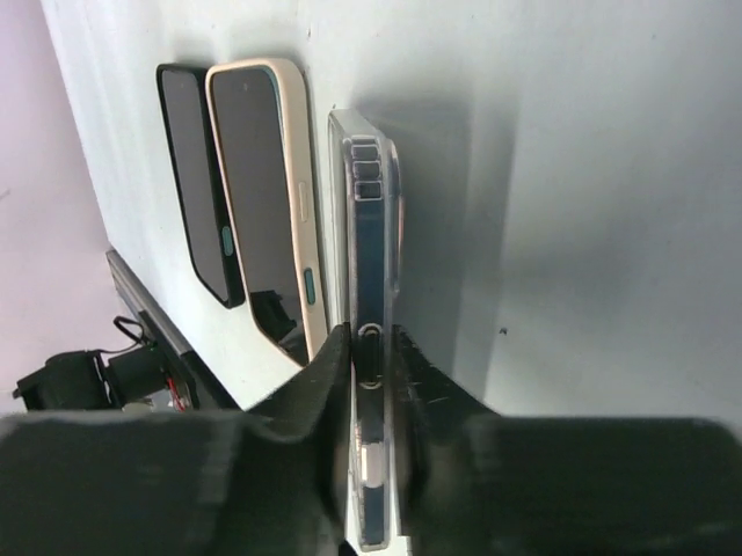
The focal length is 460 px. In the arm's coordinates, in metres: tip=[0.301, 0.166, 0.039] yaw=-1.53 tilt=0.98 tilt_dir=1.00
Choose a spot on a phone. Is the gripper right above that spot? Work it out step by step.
Phone: pixel (256, 97)
Spot straight below the gripper: (430, 309)
Offset right in the image ≈ -0.091 m
Offset up in the image ≈ 0.072 m
Image right, in the arm's axes = (cos(yaw), sin(yaw)) = (cos(-1.53), sin(-1.53)) = (0.041, -0.999)
Image up, in the arm's axes = (-sin(yaw), cos(yaw)) = (0.999, 0.041)
Move = offset right × image right + offset up × image up = -0.091 × (0.041, -0.999) + 0.072 × (0.999, 0.041) = (0.068, 0.094) m
Target = tip + move = (0.301, 0.166) + (0.068, 0.094) = (0.369, 0.260) m
Distance to move = √(0.068² + 0.094²) = 0.116 m
Lined up (within 0.02 m)? 0.116 ≥ 0.02, so no
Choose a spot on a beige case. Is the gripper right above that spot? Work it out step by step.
Beige case: pixel (292, 92)
Spot straight below the gripper: (430, 309)
Offset right in the image ≈ -0.070 m
Offset up in the image ≈ 0.074 m
Image right, in the arm's axes = (cos(yaw), sin(yaw)) = (cos(-1.53), sin(-1.53)) = (0.041, -0.999)
Image up, in the arm's axes = (-sin(yaw), cos(yaw)) = (0.999, 0.041)
Move = offset right × image right + offset up × image up = -0.070 × (0.041, -0.999) + 0.074 × (0.999, 0.041) = (0.071, 0.073) m
Target = tip + move = (0.301, 0.166) + (0.071, 0.073) = (0.372, 0.239) m
Distance to move = √(0.071² + 0.073²) = 0.102 m
Lined up (within 0.02 m)? 0.102 ≥ 0.02, so no
